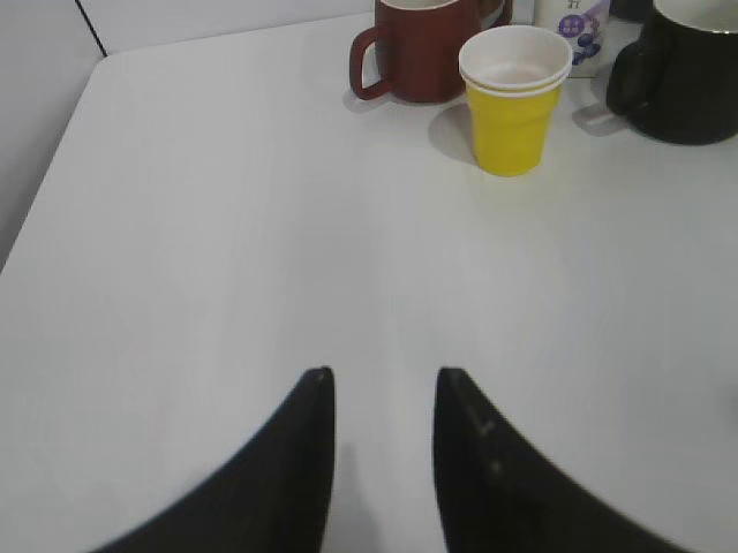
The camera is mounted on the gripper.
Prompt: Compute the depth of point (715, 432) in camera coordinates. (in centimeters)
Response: 27.3cm

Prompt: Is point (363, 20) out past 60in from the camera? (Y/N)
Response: N

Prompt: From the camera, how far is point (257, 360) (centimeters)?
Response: 33.2cm

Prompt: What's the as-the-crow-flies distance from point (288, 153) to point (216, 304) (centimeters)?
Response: 15.3cm

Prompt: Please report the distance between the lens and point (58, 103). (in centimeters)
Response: 54.2cm

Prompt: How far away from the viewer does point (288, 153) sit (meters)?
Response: 0.459m

